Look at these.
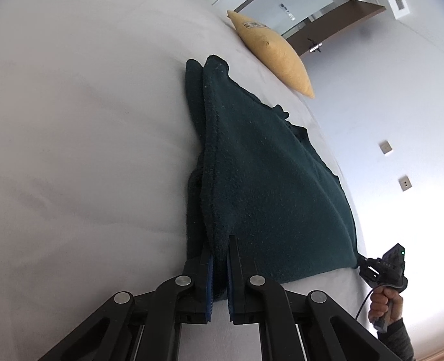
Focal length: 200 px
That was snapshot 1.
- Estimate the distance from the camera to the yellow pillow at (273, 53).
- Approximately 57.3 centimeters
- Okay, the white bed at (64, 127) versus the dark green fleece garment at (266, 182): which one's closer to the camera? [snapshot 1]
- The white bed
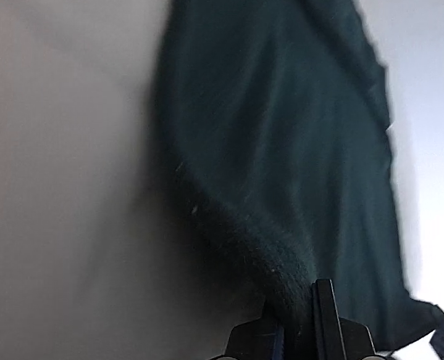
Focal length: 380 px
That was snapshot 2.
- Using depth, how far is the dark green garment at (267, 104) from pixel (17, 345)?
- Approximately 20.2 centimeters
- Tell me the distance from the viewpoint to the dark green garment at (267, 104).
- Approximately 24.8 centimeters
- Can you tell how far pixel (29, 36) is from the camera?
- Approximately 11.9 centimeters
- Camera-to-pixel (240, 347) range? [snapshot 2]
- Approximately 9.0 centimeters
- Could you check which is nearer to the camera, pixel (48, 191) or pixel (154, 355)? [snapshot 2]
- Pixel (48, 191)
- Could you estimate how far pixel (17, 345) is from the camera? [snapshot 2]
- Approximately 9.9 centimeters
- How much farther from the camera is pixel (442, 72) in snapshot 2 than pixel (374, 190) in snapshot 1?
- 36.5 centimeters
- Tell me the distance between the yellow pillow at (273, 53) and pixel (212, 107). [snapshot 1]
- Approximately 57.3 centimeters
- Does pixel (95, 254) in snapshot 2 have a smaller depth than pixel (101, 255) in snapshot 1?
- No
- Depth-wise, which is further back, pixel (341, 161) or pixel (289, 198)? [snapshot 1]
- Pixel (341, 161)
